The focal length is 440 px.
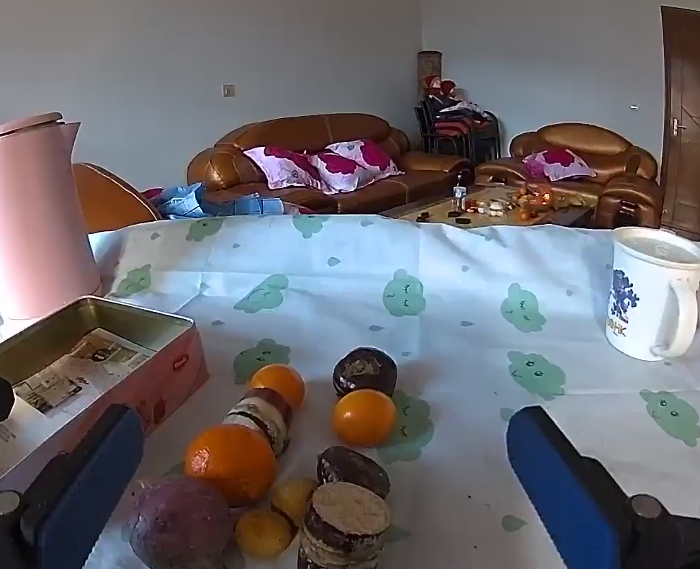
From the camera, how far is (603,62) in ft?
10.519

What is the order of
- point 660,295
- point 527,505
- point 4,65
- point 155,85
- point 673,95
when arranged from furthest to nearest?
1. point 673,95
2. point 155,85
3. point 4,65
4. point 660,295
5. point 527,505

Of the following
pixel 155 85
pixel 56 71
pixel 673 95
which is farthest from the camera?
pixel 673 95

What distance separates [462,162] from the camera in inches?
139.89

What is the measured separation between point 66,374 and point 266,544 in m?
0.255

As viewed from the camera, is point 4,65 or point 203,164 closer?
point 4,65

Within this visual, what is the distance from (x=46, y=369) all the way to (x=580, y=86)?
4386 mm

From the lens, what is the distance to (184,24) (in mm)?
2410

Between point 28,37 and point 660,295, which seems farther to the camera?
point 28,37

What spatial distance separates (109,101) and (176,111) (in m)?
0.470

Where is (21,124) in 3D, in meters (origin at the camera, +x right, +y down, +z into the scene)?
(-0.332, -0.164, 0.337)

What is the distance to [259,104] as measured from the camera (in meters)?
3.031

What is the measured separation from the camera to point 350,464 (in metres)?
0.211

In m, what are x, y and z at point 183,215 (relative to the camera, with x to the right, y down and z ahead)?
(-0.577, -0.240, 1.448)

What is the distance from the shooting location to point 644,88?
3.048 m

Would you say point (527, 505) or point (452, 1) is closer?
point (527, 505)

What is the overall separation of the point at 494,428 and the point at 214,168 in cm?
257.5

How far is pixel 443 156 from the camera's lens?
3.659 m

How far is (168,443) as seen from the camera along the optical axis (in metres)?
0.259

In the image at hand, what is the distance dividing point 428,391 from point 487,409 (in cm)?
4.6

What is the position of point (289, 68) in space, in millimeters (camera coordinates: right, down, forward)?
(-454, -1698, 3152)

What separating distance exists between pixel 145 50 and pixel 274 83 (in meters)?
1.070

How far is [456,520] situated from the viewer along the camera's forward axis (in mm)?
203
